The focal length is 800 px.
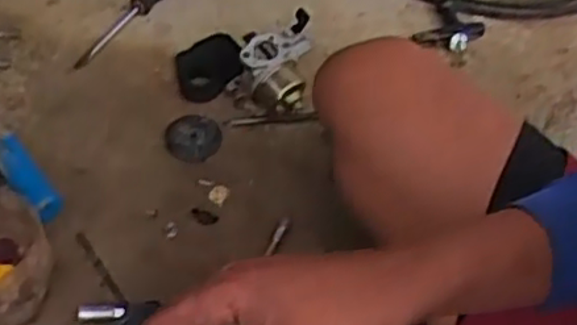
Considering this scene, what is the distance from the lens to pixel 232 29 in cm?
90.4

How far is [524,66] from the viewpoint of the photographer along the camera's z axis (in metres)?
0.90

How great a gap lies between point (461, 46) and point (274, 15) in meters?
0.21

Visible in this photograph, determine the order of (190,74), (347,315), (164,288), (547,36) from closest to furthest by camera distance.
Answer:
(347,315)
(164,288)
(190,74)
(547,36)

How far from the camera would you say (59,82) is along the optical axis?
2.722 feet

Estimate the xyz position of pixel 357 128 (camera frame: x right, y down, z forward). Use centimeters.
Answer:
(5.0, -2.5, 58.5)

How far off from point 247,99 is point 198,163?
9.1 cm

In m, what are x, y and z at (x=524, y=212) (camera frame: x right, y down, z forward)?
(0.135, 0.029, 0.470)

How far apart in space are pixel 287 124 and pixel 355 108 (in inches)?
8.49

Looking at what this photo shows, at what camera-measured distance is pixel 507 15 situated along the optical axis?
95.3 cm

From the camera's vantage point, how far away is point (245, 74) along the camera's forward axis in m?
0.80

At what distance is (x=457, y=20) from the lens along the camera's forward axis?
92.5cm

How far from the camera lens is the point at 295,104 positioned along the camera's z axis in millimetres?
798

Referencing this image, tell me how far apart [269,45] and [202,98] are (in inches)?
3.55

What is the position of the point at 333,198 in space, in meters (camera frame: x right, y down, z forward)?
(0.042, 0.033, 0.760)

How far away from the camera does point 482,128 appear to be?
1.998ft

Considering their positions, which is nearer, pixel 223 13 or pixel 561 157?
pixel 561 157

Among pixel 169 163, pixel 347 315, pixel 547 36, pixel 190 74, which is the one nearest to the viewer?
pixel 347 315

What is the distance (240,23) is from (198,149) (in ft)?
0.68

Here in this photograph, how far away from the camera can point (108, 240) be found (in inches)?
27.40

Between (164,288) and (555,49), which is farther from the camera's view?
(555,49)

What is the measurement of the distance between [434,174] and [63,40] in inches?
18.70

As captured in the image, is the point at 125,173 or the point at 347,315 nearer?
the point at 347,315
